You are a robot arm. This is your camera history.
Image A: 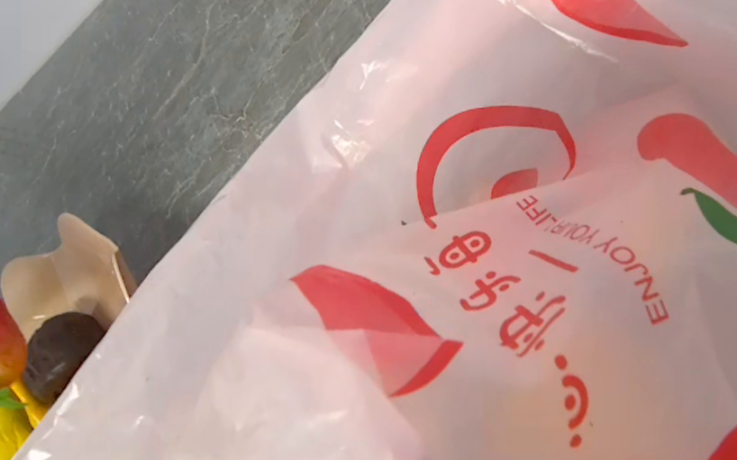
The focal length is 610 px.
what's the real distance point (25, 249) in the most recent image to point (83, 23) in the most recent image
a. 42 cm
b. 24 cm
b
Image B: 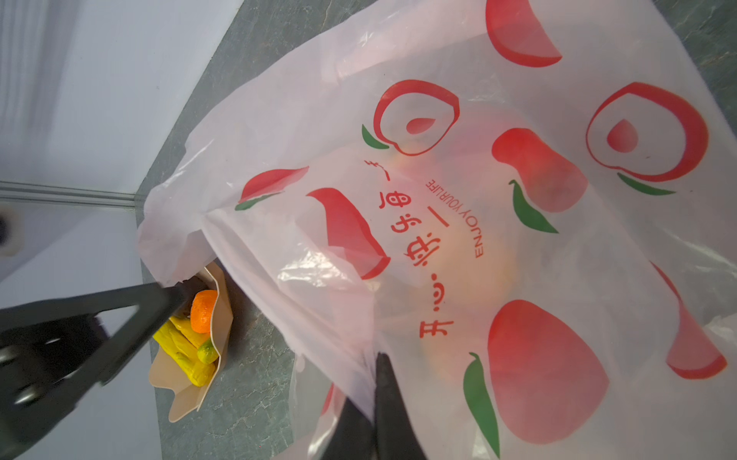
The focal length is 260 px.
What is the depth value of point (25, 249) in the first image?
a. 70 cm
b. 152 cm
a
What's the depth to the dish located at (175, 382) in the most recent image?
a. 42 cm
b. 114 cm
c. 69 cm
a
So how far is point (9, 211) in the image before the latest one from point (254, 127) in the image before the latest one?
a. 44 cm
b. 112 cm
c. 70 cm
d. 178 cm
a
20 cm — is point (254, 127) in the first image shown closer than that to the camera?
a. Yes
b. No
b
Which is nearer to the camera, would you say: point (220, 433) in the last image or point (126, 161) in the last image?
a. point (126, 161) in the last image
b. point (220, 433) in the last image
b
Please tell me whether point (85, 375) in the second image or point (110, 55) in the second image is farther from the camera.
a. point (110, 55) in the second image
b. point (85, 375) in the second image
a
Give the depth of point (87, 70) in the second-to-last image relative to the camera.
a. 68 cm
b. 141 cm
a
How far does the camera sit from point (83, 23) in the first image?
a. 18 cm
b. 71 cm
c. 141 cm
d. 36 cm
b
